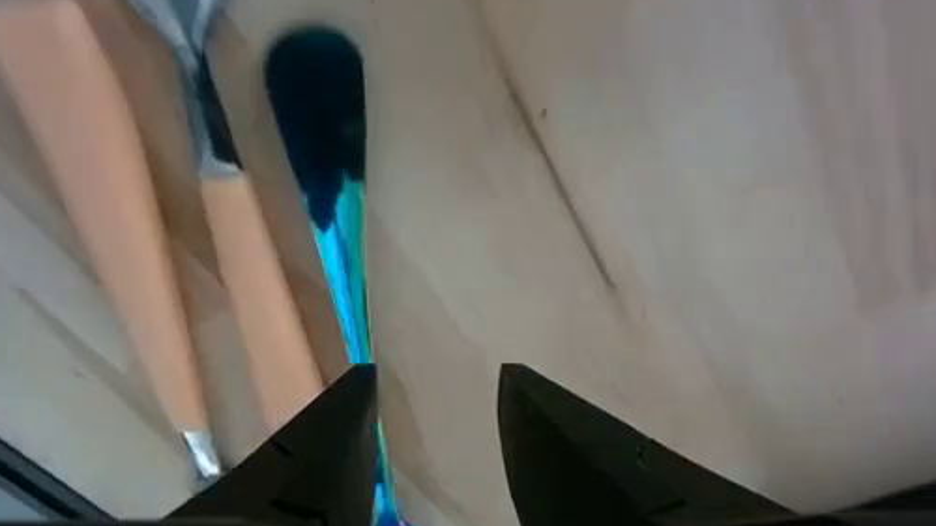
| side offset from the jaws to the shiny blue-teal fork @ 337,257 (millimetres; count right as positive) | -24 |
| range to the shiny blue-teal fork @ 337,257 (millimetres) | 140 |
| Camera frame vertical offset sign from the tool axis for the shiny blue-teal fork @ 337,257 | up |
